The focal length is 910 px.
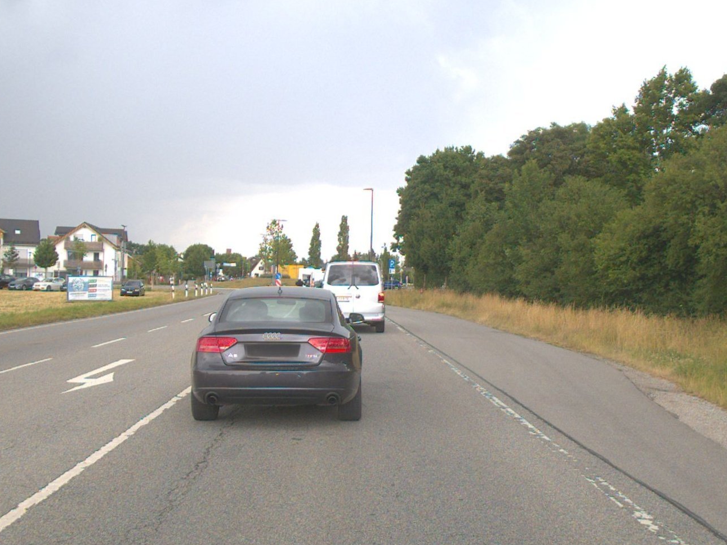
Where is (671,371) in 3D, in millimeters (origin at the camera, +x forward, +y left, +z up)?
(16800, -5686, -1738)

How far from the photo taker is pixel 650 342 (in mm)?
21970

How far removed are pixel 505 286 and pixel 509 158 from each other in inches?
920

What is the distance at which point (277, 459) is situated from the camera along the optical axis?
25.2 ft

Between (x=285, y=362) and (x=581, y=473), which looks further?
(x=285, y=362)

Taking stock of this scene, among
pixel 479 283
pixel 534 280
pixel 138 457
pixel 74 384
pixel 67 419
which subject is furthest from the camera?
pixel 479 283

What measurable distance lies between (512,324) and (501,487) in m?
26.5

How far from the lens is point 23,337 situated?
24.3 metres

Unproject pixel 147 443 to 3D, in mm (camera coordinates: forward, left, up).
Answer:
(8463, 2013, -1523)

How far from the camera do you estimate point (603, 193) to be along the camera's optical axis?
138 feet

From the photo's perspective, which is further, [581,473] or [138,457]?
[138,457]

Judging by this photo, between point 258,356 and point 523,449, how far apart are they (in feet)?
8.73

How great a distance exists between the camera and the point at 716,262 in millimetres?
28929

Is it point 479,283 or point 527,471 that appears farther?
point 479,283

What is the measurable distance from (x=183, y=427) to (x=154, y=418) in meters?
0.81

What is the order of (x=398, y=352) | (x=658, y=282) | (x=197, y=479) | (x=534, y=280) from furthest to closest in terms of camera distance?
(x=534, y=280), (x=658, y=282), (x=398, y=352), (x=197, y=479)

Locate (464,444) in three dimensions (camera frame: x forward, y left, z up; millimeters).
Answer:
(8498, -941, -1532)

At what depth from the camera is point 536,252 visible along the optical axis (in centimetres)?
4480

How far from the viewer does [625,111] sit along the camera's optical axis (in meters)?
51.5

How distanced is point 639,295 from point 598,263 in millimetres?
2021

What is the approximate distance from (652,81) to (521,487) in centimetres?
4694

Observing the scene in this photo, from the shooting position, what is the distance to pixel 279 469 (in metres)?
7.44

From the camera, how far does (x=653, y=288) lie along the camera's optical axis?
116ft
